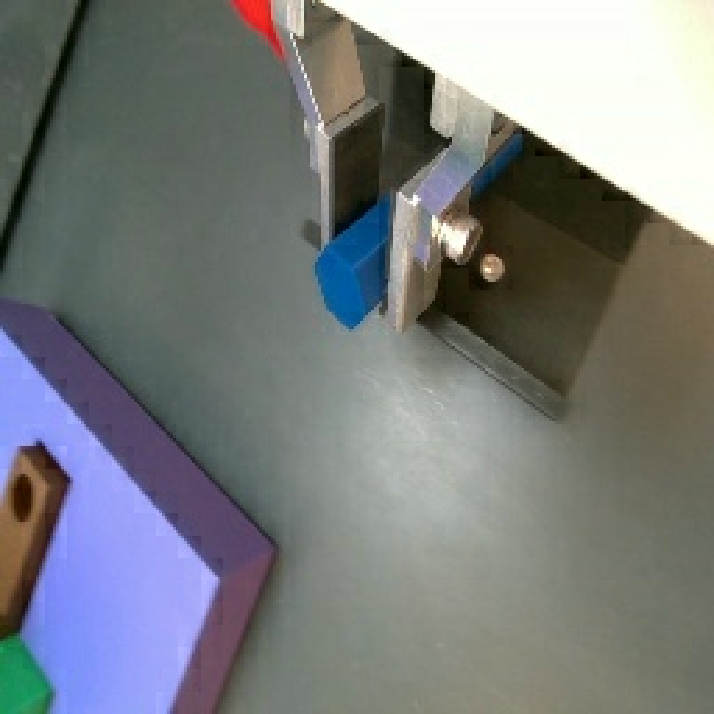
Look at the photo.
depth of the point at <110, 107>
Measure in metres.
0.317 m
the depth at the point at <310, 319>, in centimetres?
24.5 cm
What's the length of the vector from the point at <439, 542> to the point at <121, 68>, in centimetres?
32.5 cm
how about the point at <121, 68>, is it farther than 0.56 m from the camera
No
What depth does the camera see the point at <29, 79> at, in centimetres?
32.6 cm
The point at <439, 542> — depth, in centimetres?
21.1 cm
